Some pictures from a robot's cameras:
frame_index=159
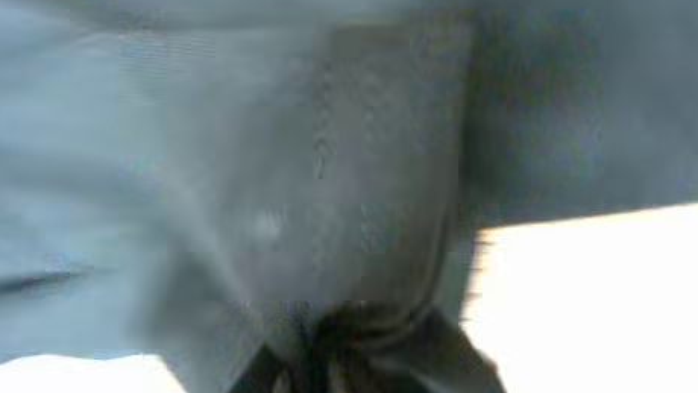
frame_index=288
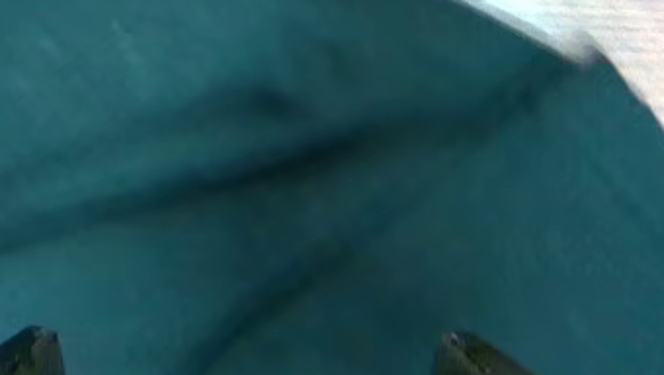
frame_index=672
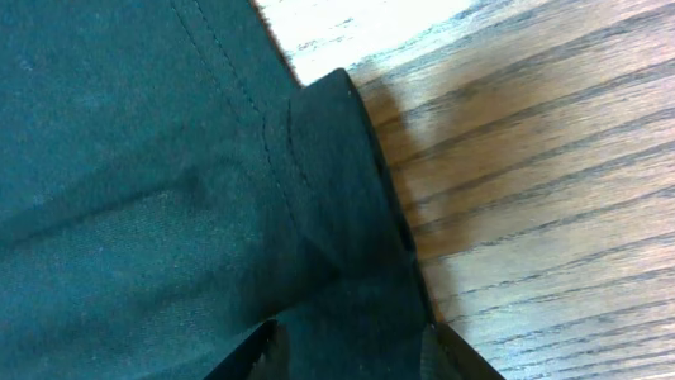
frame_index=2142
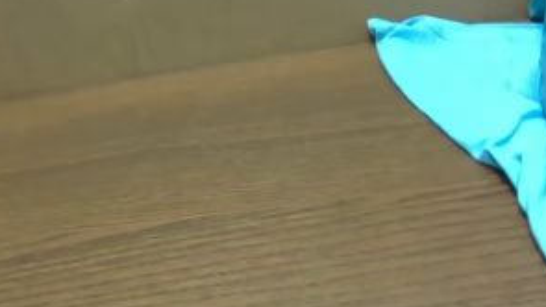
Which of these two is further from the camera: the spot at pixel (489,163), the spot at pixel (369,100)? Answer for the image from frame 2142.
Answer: the spot at pixel (369,100)
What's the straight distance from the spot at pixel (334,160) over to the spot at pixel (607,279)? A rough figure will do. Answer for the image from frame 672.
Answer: 80 millimeters
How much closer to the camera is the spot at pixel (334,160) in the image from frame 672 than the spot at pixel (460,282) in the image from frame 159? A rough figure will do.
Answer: 53 millimeters
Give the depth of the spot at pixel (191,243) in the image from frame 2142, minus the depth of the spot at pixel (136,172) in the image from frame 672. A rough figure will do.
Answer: 265 millimeters
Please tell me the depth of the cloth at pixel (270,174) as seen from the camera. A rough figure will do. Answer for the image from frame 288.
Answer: 196 millimeters
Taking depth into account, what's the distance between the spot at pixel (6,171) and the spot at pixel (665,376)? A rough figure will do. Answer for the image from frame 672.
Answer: 204 millimeters
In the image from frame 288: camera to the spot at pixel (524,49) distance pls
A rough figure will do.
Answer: 196 millimeters
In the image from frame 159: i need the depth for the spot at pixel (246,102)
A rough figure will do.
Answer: 152 millimeters
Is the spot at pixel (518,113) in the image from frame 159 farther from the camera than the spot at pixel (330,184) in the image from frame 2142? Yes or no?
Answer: no
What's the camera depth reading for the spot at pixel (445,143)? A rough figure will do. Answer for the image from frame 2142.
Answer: 455 millimeters
